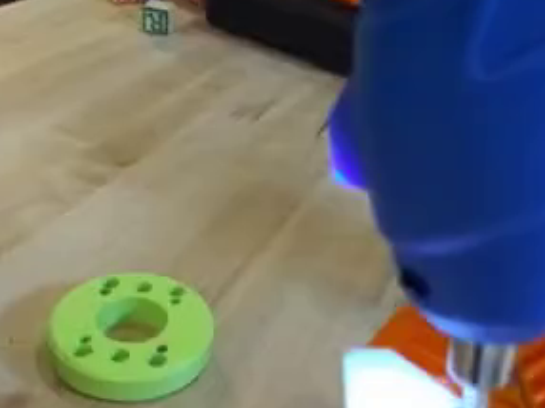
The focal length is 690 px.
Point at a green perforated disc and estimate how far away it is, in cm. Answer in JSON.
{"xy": [132, 321], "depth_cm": 40.7}
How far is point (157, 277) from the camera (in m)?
0.419
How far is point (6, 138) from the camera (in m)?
0.568
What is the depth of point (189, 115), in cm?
65.7
